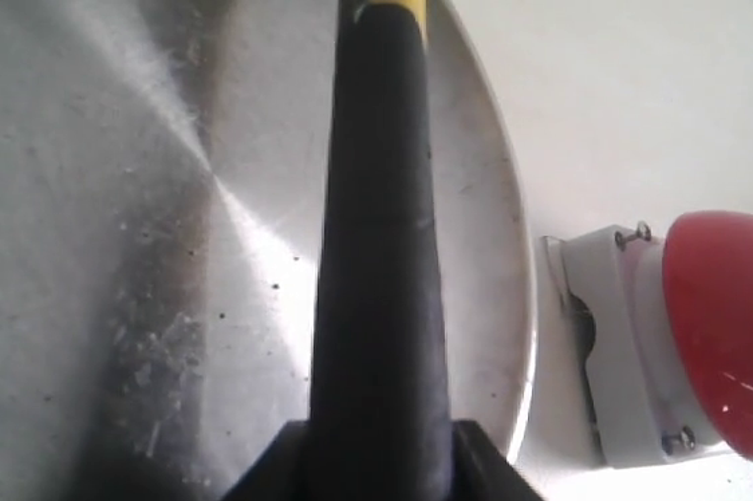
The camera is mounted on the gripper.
the plate at (103, 268) horizontal offset from tool tip: 5 cm left
the button at (738, 335) horizontal offset from tool tip: 11 cm right
TCP to the plate at (103, 268) along tool axis: 2 cm
EE-frame vertical error the plate at (103, 268): 3 cm up
